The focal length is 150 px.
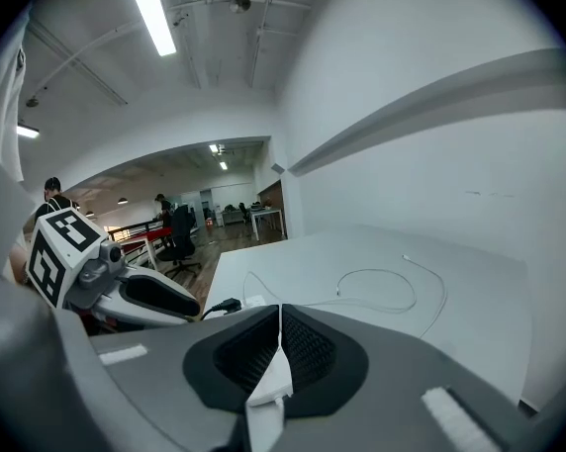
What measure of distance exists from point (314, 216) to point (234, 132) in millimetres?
1930

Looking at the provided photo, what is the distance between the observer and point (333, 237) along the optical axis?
0.84m

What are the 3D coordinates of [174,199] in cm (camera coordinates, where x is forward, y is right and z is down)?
(497.1, -421.1, -107.1)

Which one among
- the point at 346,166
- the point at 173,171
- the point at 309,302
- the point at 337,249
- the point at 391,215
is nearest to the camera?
the point at 309,302

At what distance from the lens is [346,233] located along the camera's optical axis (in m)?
0.88

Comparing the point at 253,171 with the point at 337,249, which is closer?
the point at 337,249

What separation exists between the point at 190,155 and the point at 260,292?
19.712 ft

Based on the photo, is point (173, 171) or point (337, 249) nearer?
point (337, 249)

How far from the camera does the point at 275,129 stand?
2.37m

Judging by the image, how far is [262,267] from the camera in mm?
581

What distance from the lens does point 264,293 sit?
40.6 centimetres

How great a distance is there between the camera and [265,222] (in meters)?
6.22

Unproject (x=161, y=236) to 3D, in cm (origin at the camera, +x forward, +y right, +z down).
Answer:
(224.0, -220.4, 18.1)

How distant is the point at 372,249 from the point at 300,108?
1.85 m

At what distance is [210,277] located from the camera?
80.98 inches

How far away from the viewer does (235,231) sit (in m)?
5.15

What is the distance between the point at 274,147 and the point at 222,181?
12.374 ft
